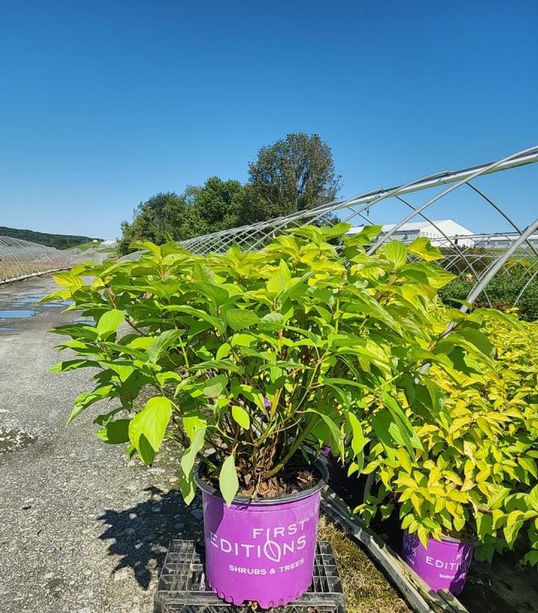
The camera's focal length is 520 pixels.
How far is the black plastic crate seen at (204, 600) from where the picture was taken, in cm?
117.1
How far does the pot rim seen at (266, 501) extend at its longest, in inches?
11.0
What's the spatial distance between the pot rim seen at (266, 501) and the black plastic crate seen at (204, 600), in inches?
11.8
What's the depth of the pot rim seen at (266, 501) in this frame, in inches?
43.1
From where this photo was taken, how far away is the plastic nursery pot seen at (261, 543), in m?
1.105
